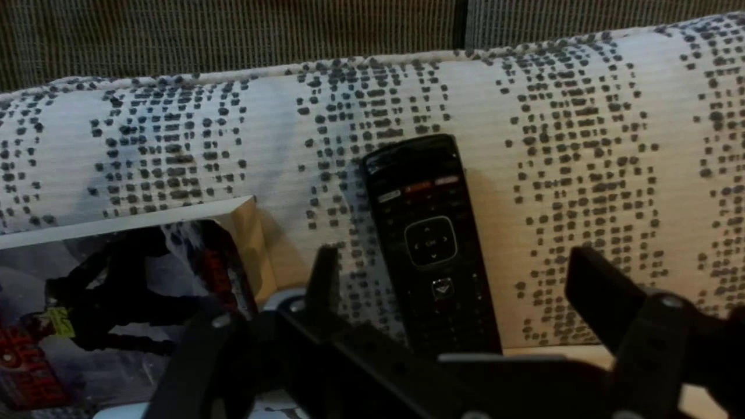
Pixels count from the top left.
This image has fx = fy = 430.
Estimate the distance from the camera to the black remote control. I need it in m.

0.224m from the camera.

